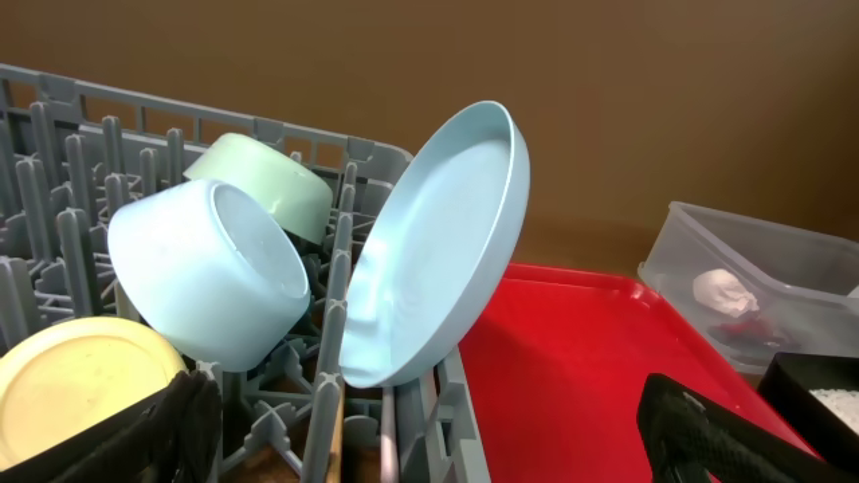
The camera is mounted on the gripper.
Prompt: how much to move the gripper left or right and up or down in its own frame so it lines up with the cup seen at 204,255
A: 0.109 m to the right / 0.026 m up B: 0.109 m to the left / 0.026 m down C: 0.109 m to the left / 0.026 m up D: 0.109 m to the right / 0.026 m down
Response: B

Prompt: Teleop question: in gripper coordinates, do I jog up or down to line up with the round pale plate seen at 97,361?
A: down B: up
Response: A

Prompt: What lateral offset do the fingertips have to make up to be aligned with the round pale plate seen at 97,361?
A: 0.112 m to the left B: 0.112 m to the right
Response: A

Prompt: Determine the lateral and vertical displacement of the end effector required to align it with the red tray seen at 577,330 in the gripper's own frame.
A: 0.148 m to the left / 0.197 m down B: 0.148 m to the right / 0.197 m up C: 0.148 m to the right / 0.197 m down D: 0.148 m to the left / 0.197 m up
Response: C

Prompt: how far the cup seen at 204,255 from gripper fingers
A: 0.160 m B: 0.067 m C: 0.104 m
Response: A

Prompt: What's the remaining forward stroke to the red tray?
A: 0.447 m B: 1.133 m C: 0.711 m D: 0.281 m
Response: D

